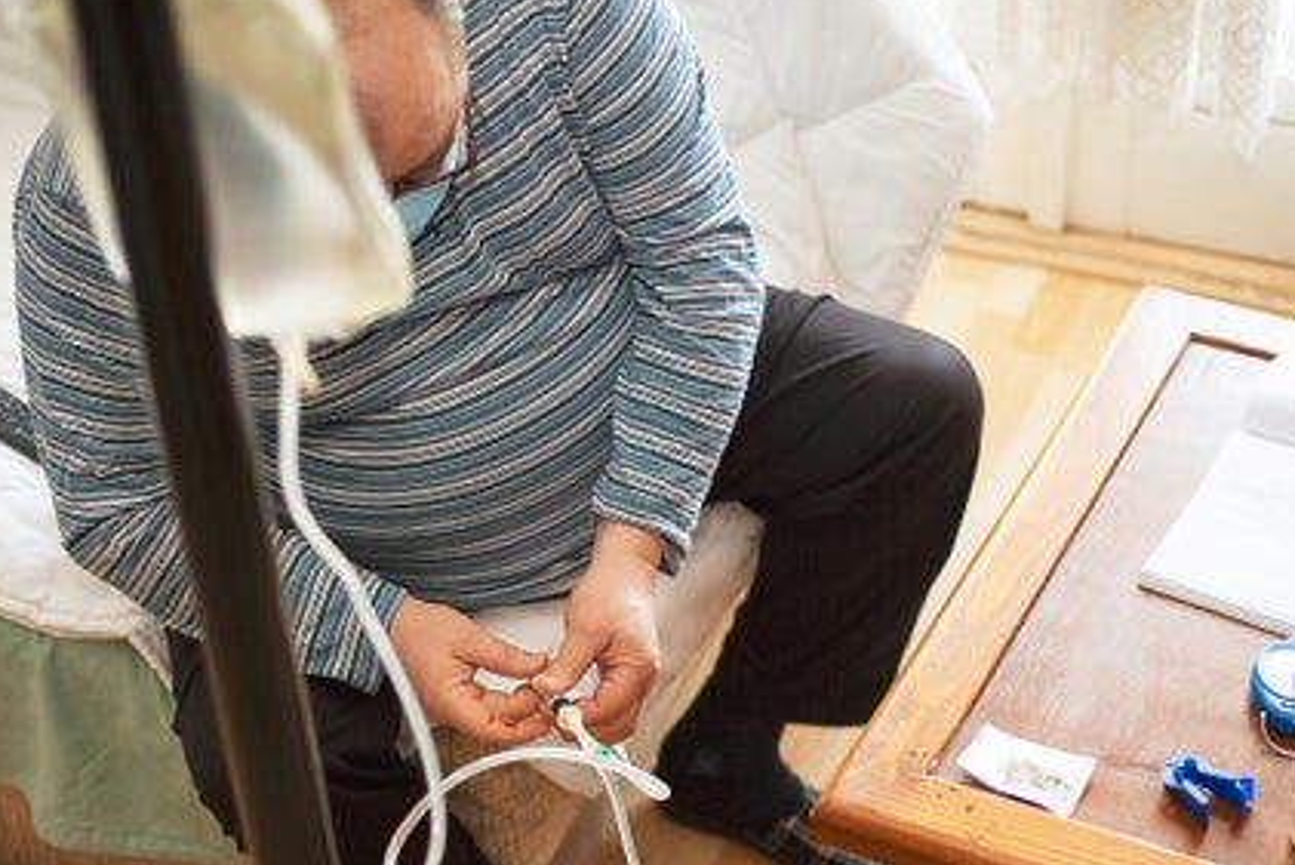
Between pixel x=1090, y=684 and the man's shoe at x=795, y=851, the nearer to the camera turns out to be pixel x=1090, y=684.
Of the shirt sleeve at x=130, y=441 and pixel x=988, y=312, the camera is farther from pixel x=988, y=312.
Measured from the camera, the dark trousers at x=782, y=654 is 3.00 m away.
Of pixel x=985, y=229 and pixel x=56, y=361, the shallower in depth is pixel x=56, y=361.
